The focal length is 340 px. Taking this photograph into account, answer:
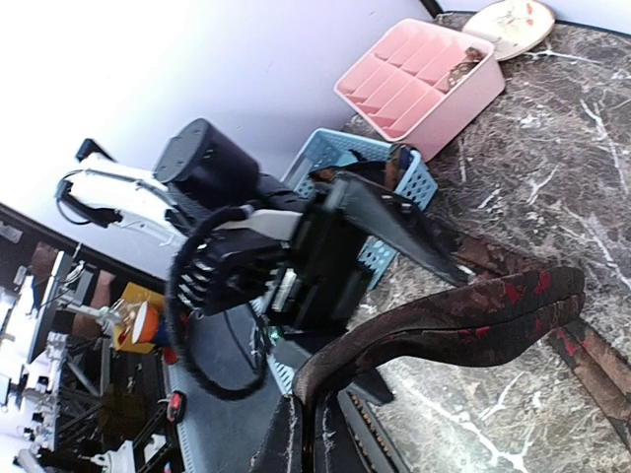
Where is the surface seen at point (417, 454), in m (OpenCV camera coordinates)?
(0.135, 0.263, 0.336)

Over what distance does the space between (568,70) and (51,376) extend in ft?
13.621

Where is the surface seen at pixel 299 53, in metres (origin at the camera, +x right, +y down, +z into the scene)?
(-0.016, -0.412, 0.683)

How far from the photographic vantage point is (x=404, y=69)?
56.3 cm

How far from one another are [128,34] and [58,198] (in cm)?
39.8

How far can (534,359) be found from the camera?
293 mm

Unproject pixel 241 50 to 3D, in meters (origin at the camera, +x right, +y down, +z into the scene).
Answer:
(-0.139, -0.396, 0.635)

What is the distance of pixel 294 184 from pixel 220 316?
361mm

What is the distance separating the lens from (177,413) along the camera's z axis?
70.5 centimetres

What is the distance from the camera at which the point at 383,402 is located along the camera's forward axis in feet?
0.570

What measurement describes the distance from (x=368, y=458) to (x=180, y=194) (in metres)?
0.395

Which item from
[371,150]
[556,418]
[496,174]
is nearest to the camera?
[556,418]

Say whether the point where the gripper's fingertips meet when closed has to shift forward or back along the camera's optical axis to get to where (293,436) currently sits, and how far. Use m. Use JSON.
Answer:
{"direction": "back", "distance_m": 0.024}

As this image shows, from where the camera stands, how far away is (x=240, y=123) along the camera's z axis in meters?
0.719

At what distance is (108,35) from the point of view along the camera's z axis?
513mm

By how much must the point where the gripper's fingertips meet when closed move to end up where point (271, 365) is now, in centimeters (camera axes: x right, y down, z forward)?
(-6.3, 18.0, 48.7)

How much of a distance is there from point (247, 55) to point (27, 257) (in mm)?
777

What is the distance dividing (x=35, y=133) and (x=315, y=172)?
2.001 ft

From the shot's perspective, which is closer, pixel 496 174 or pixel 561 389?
pixel 561 389

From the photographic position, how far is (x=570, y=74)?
1.214 ft

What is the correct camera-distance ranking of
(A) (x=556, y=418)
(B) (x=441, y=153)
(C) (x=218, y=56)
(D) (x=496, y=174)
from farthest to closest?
1. (C) (x=218, y=56)
2. (B) (x=441, y=153)
3. (D) (x=496, y=174)
4. (A) (x=556, y=418)

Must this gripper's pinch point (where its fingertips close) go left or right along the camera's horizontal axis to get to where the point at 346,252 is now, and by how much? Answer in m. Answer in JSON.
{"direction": "right", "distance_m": 0.025}

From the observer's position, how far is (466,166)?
1.528ft

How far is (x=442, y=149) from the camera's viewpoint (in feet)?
1.682

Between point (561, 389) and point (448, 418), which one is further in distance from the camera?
point (448, 418)

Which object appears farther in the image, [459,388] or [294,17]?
[294,17]

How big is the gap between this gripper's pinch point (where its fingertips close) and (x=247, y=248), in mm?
77
